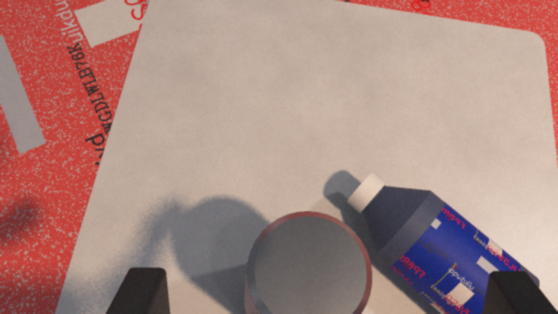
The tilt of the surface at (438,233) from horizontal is 5 deg.
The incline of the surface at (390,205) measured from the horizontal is 37 deg.
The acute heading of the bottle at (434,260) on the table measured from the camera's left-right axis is 42 deg.
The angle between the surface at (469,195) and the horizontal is 0 deg.
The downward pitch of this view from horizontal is 67 deg.
